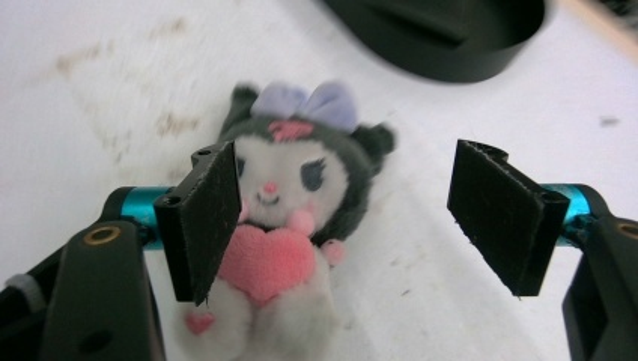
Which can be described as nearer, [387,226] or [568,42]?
[387,226]

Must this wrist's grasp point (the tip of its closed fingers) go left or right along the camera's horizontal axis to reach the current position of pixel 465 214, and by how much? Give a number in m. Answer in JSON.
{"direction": "right", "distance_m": 0.038}

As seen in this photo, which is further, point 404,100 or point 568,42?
point 568,42

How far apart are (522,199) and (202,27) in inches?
8.49

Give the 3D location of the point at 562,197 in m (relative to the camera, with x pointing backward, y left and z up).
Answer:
(-0.073, -0.055, -0.004)

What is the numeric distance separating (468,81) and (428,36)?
4.3cm

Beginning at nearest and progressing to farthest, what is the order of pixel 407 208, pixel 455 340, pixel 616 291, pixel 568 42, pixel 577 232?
pixel 616 291, pixel 577 232, pixel 455 340, pixel 407 208, pixel 568 42

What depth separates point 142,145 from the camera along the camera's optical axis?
0.172 metres

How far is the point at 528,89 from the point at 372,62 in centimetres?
11.7

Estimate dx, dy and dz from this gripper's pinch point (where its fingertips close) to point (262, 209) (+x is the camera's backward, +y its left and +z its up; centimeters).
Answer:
(-1.2, 3.0, -0.5)

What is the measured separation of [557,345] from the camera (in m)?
0.156

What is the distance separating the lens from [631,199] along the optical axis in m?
0.203

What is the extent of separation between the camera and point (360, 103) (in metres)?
0.207

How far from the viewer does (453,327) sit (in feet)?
0.502

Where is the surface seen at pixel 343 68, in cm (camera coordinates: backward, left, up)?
(-21.8, -1.7, 7.5)

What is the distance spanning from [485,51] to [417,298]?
0.149 metres

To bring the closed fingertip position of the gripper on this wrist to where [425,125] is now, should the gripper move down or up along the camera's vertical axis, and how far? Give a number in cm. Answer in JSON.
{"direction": "up", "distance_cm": 4.1}

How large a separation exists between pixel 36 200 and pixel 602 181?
318 millimetres

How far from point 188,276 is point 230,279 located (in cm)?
4.1

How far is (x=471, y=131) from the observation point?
0.686ft

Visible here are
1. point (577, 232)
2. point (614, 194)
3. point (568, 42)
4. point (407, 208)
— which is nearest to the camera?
point (577, 232)

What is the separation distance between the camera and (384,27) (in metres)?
0.202

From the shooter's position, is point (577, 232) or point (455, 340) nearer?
point (577, 232)

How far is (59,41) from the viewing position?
196mm

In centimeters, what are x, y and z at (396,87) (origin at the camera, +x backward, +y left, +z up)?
(-21.7, -5.2, 6.1)

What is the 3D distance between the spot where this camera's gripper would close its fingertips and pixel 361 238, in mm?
60

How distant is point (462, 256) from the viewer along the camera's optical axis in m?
0.170
